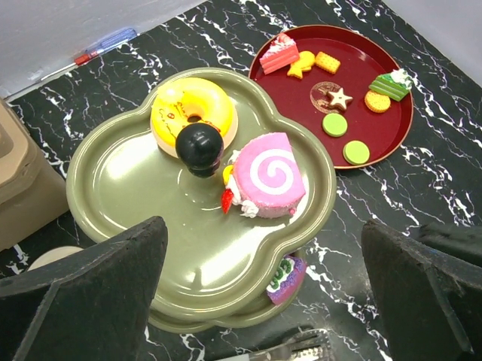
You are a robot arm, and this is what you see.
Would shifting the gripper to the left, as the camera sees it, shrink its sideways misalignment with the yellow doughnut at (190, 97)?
Yes.

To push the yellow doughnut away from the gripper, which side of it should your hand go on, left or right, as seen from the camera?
Right.

